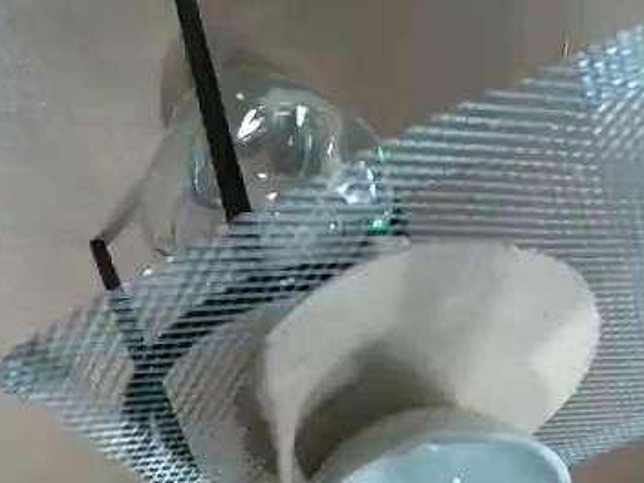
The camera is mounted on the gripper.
depth of the spot at <6, 441>
Measure in centimeters.
about 31.7 cm
depth of the spot at <88, 375>
Measure in centimeters.
about 13.6 cm
depth of the spot at <456, 15>
Measure in centimeters.
about 24.6 cm
